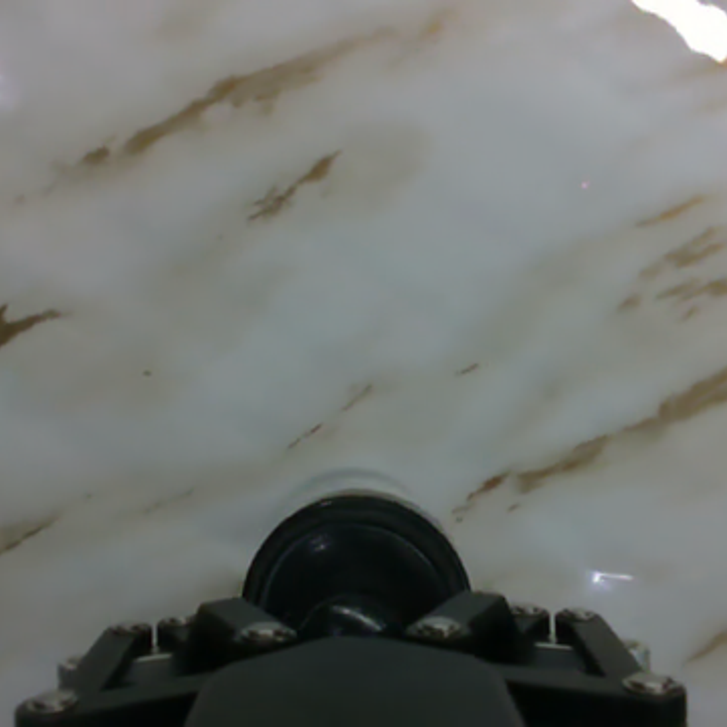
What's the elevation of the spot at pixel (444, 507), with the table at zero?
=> 0 millimeters
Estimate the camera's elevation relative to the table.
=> 364 millimeters
